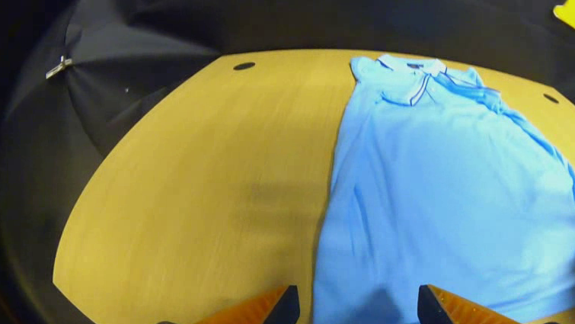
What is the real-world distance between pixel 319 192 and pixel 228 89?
32.9 cm

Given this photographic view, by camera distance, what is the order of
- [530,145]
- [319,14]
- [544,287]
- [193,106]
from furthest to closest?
[319,14]
[193,106]
[530,145]
[544,287]

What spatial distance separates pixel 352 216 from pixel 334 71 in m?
0.375

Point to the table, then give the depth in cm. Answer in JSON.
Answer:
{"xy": [194, 192], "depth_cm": 26.5}

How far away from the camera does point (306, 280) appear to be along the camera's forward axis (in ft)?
0.567

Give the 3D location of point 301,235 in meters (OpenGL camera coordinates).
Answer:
(0.010, -0.072, -0.205)

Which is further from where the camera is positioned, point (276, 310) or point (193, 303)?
point (193, 303)

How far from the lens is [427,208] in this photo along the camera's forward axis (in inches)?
7.69

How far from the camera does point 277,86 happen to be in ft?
1.430

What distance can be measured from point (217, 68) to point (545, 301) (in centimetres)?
75.5

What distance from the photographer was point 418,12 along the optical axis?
16.59 inches

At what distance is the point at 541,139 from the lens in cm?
21.7

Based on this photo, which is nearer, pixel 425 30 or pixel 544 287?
pixel 544 287

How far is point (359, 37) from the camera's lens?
1.755ft

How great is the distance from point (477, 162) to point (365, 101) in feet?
0.629

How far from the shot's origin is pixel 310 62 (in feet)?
1.716

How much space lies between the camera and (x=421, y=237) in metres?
0.175

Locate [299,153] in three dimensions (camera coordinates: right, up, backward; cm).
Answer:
(1.4, 1.1, -28.6)
